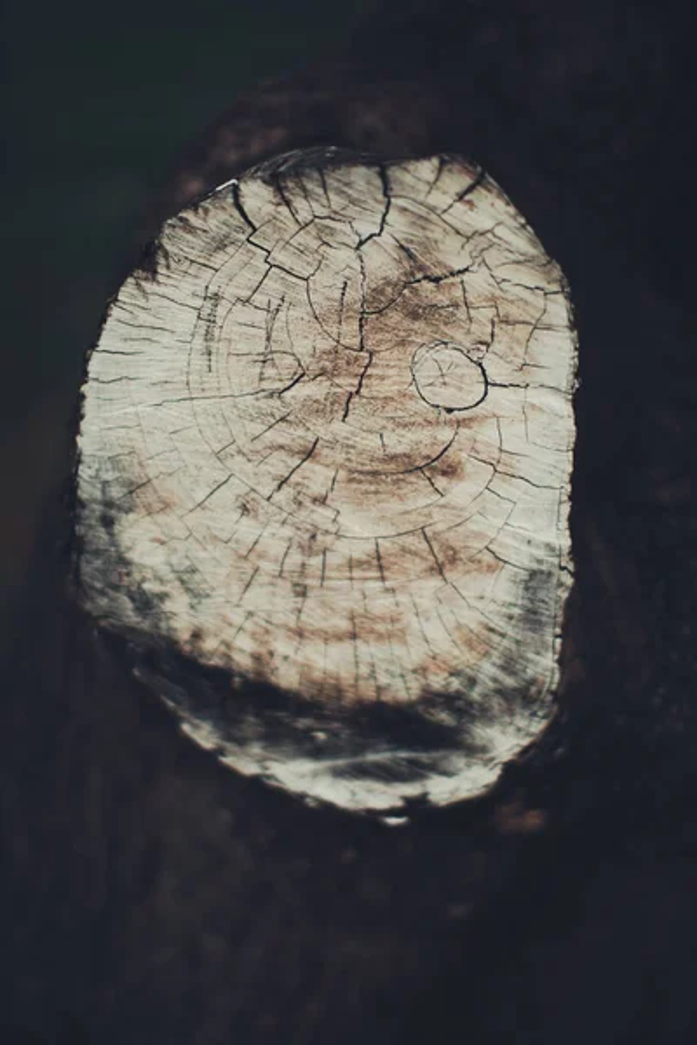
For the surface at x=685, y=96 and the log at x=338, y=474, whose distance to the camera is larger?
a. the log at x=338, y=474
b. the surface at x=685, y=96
b. the surface at x=685, y=96
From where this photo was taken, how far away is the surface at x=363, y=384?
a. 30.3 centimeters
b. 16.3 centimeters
a. 30.3 centimeters
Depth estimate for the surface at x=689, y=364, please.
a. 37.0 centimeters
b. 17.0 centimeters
a. 37.0 centimeters
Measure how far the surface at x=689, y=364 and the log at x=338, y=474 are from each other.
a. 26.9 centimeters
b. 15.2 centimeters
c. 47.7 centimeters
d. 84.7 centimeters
b. 15.2 centimeters
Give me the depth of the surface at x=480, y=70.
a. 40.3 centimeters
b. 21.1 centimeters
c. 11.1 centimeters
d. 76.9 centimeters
a. 40.3 centimeters
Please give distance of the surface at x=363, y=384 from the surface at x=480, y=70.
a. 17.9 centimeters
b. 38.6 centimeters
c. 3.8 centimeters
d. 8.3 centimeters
a. 17.9 centimeters
